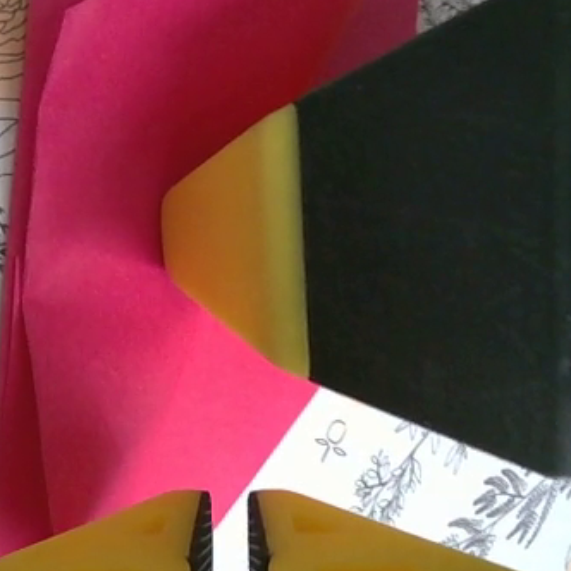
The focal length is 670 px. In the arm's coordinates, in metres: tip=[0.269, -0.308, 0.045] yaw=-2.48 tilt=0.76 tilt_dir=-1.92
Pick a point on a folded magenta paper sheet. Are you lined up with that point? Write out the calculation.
Folded magenta paper sheet: at (126, 205)
Going straight down, the gripper lands at: (124, 463)
Error right in the picture: about 0.001 m
Error up in the picture: about 0.044 m
Picture right, in the arm's axes = (cos(yaw), sin(yaw)) = (cos(-2.48), sin(-2.48)) = (-0.789, -0.614)
Picture up, in the arm's axes = (-sin(yaw), cos(yaw)) = (0.614, -0.789)
Move = error right * picture right + error up * picture up = 0.001 * (-0.789, -0.614) + 0.044 * (0.614, -0.789) = (0.026, -0.035) m
Target = tip + move = (0.269, -0.308) + (0.026, -0.035) = (0.295, -0.343) m
Length of the move = sqrt(0.026^2 + (-0.035)^2) = 0.044 m
Lined up (within 0.02 m)? 0.044 >= 0.02, so no
